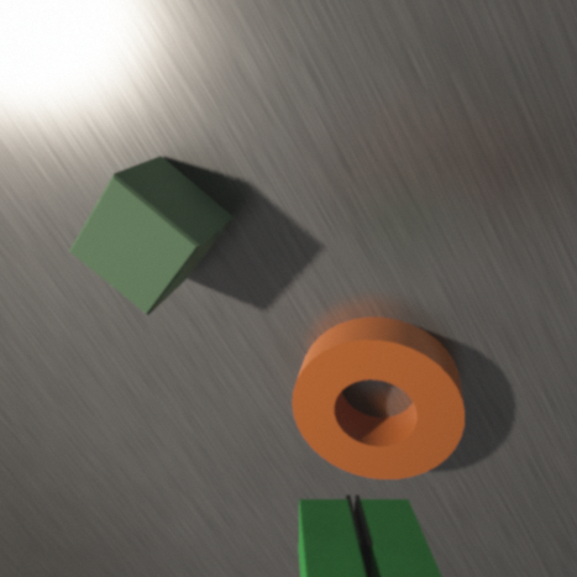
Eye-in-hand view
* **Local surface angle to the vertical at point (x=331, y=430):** 89°
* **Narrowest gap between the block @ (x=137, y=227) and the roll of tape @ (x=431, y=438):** 6 cm
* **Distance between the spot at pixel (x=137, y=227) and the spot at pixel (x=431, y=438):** 14 cm
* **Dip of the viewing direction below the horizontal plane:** 63°
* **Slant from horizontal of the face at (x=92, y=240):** 0°
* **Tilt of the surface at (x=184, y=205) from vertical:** 0°
